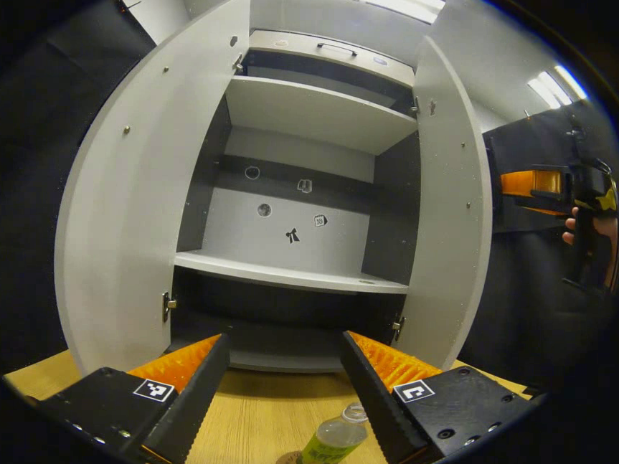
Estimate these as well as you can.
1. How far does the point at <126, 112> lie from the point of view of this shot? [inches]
Looks like 5.0 in.
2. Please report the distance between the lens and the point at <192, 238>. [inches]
Somewhere near 19.6 in.
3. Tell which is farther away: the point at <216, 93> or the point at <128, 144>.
The point at <216, 93> is further.
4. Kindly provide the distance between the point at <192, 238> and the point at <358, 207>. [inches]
About 19.0 in.
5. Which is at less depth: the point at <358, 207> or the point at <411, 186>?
The point at <411, 186>, it seems.
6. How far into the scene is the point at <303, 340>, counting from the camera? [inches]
20.8 in from the camera.
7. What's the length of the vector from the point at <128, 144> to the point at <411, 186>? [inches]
Around 21.4 in, point to point.
